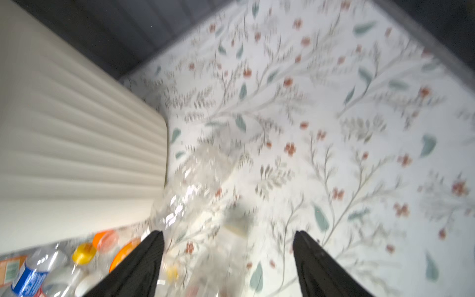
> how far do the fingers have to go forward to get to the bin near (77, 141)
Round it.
3in forward.
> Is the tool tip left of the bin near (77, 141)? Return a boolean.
false
